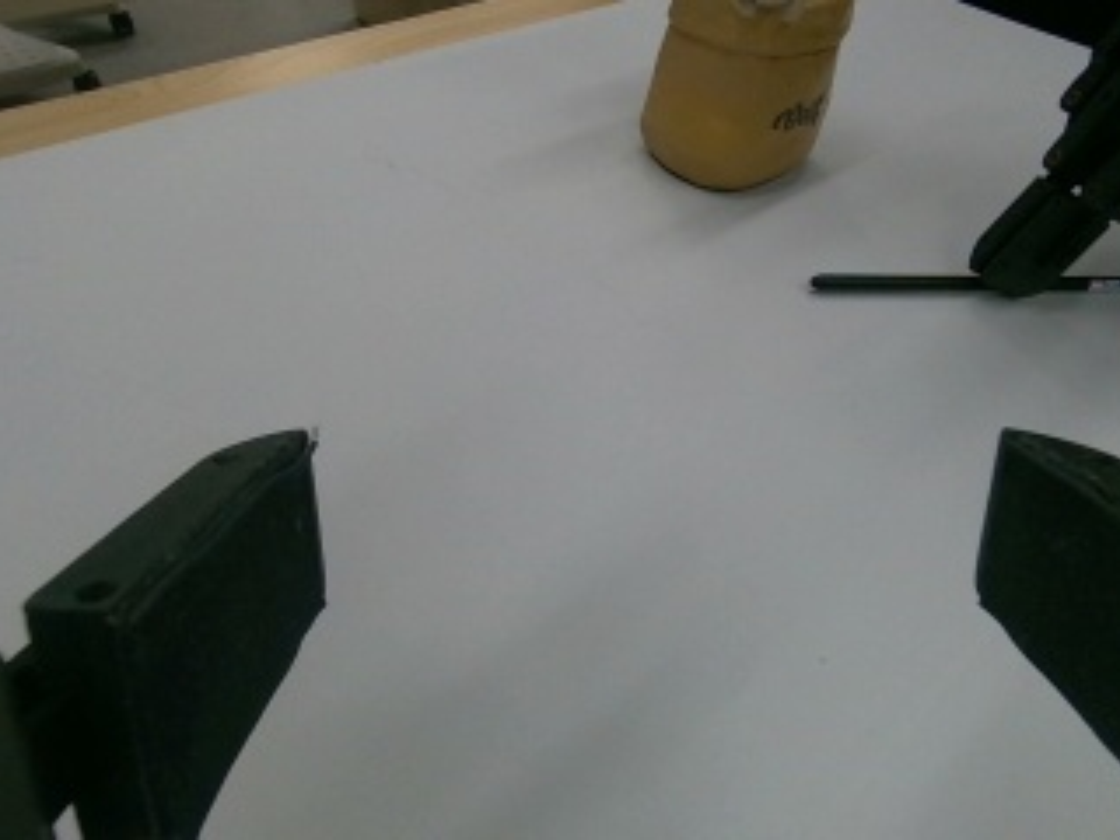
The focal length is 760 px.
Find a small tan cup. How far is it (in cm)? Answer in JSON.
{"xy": [747, 57], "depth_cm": 29.8}
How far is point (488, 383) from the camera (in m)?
0.25
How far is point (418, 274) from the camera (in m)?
0.29
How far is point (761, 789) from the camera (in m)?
0.17
